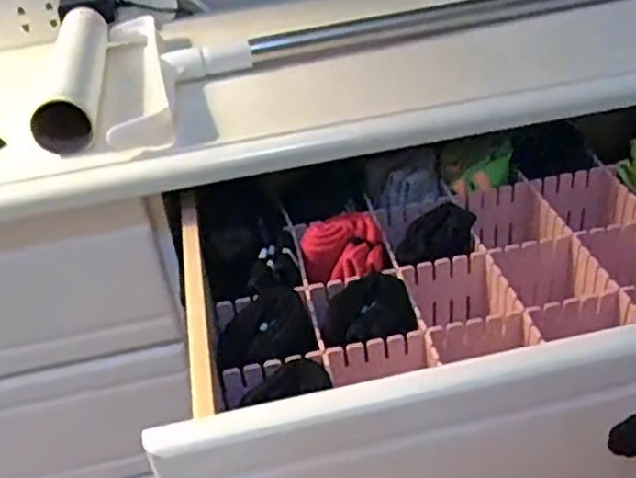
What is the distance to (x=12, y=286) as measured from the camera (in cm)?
52.9

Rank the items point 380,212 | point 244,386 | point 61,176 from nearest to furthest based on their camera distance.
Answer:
point 244,386 → point 61,176 → point 380,212

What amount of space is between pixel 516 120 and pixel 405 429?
0.269 metres

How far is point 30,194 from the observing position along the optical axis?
490 millimetres

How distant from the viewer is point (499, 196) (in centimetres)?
57.3

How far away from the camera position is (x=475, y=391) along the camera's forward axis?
336 millimetres

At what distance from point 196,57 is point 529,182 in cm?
28.4

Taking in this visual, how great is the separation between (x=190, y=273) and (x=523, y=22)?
393mm

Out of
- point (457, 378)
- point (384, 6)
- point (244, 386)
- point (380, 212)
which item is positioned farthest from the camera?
point (384, 6)

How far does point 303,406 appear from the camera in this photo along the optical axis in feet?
1.085

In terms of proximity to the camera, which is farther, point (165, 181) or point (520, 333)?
point (165, 181)

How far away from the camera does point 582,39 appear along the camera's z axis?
68.9 cm

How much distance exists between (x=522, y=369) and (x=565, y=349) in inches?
0.97

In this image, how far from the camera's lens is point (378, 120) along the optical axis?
50.9 cm

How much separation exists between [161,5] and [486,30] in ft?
1.110

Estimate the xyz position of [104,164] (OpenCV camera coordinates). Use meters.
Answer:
(-0.150, -0.053, 0.503)

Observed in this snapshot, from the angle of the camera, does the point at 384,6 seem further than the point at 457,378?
Yes

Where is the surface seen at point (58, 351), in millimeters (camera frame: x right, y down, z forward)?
(-205, 89, 566)

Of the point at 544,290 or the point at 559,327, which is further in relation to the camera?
the point at 544,290

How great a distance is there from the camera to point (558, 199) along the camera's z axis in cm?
56.9

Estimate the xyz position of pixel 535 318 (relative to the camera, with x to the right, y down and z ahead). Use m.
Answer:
(0.131, 0.048, 0.433)

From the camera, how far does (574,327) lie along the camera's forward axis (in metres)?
0.434

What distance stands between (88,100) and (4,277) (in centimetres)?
14.3
